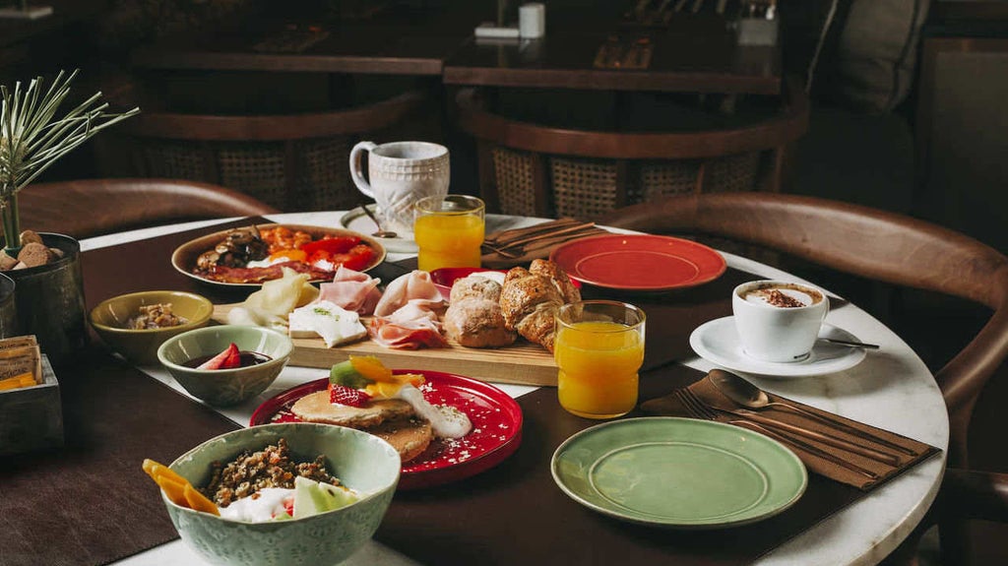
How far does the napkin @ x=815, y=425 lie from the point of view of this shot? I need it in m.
Around 1.39 metres.
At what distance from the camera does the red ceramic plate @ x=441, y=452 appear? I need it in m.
Roughly 1.35 metres from the viewpoint.
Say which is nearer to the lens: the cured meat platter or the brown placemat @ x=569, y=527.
Should be the brown placemat.
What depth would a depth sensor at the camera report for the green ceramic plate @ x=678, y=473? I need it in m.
The camera is 1.32 metres from the green ceramic plate @ x=678, y=473.
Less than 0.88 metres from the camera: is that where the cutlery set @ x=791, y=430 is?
no
